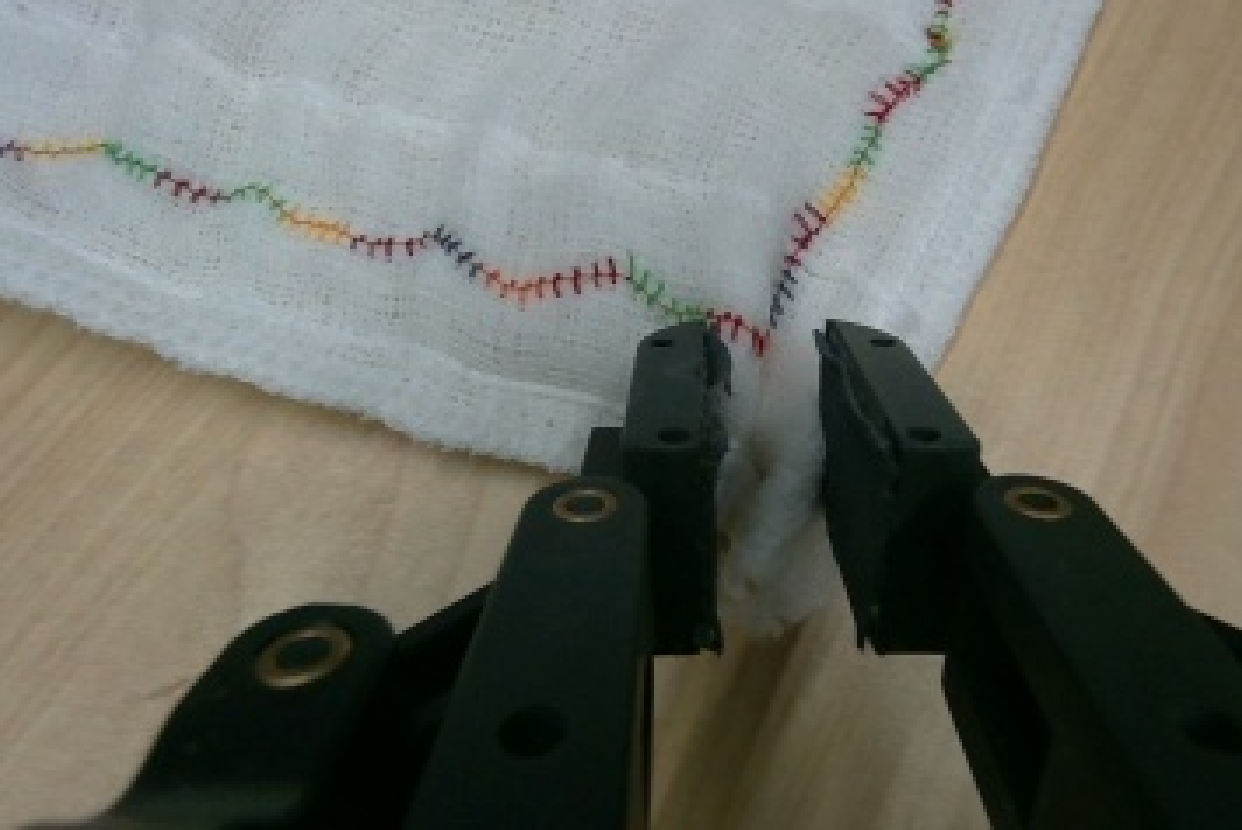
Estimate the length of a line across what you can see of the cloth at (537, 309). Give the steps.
Real span: about 13.6 cm
Endpoints: (54, 309), (960, 309)
Apparent span = 960 - 54 = 906 px
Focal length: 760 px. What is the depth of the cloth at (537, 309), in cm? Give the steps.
Depth = focal length * real span / apparent span = 760 * 13.6 / 906 = 11.4 cm
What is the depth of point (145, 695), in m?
0.098
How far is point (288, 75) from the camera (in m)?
0.118
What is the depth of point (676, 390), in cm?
8.5
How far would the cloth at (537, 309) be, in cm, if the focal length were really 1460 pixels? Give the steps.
Depth = focal length * real span / apparent span = 1460 * 13.6 / 906 = 21.9 cm
